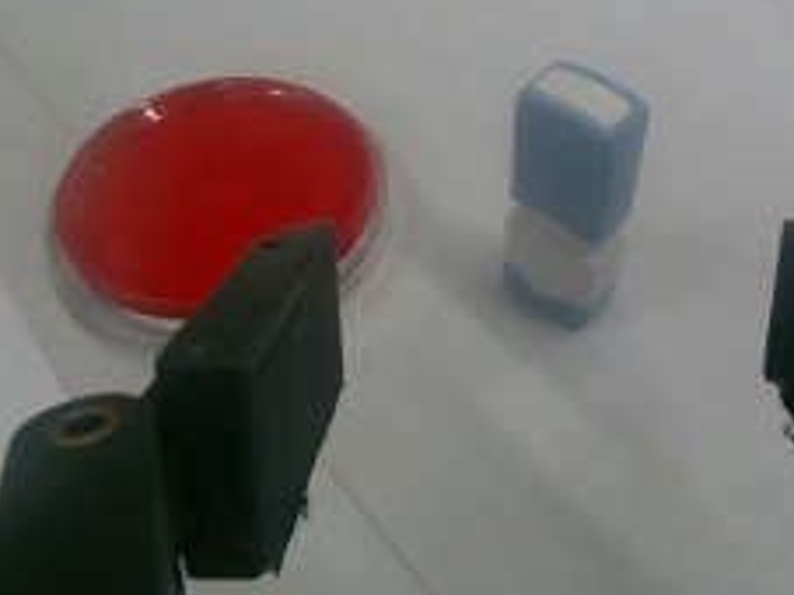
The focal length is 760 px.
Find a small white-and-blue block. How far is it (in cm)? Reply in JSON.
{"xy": [578, 117], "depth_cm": 13.9}
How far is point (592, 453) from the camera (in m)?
0.161
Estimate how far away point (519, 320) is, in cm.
18.1
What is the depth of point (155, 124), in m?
0.199
